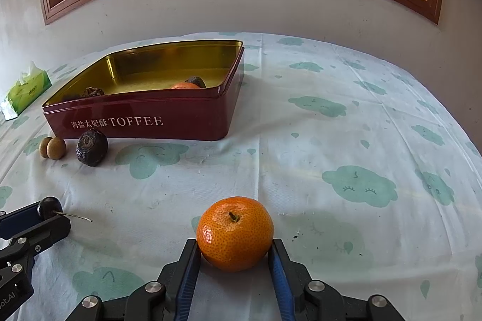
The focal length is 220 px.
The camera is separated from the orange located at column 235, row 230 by 10.3 centimeters.
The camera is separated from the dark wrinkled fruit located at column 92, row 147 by 16.7 centimeters.
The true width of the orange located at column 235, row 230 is 4.0 centimeters.
